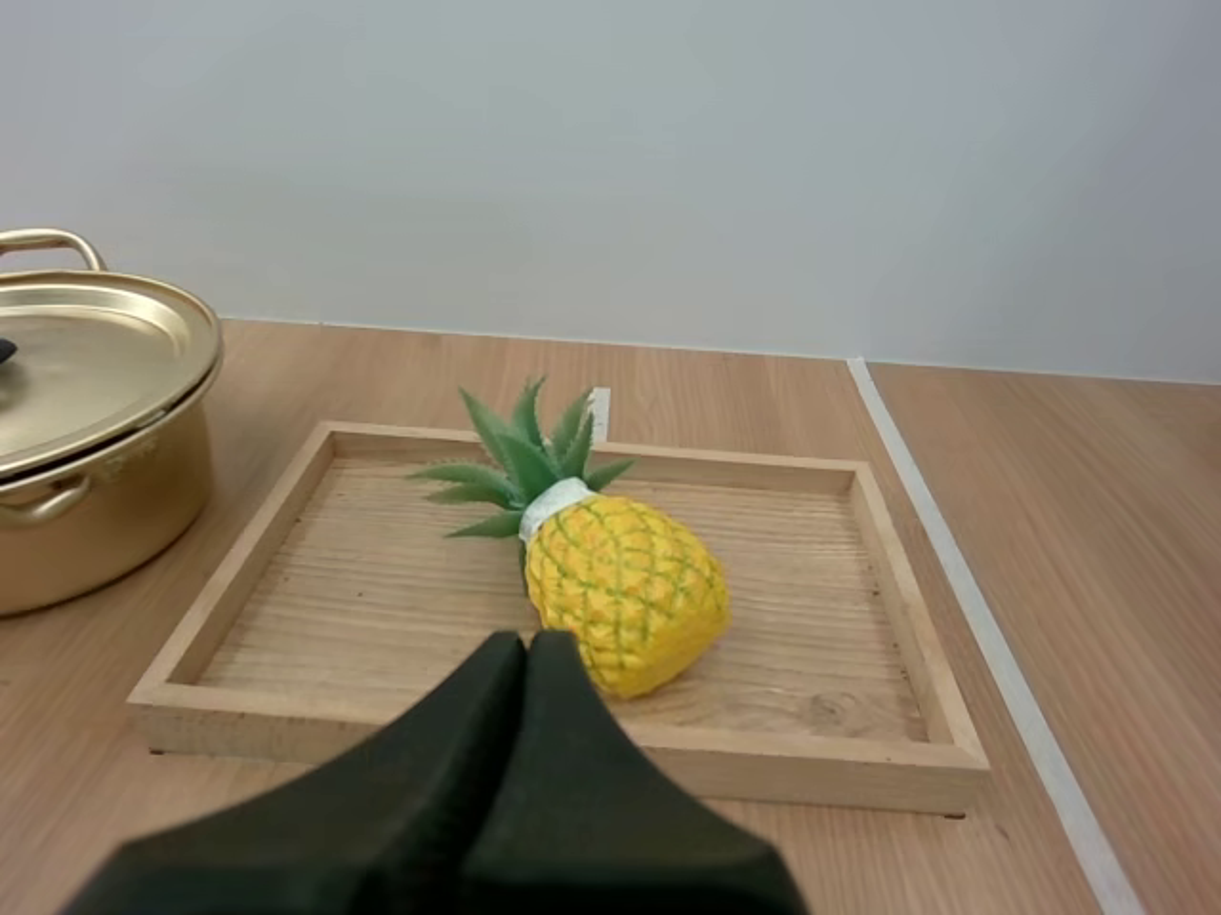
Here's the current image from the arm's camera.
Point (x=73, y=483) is 6 centimeters above the table.
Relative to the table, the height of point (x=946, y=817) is 0 centimeters.
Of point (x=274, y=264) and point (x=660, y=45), point (x=274, y=264) is lower.
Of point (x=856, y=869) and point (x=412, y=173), point (x=412, y=173) is higher.
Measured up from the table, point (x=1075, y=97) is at 16 centimeters.
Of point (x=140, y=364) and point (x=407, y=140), point (x=407, y=140) is higher.
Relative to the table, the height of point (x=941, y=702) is 2 centimeters.
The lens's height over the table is 22 centimeters.
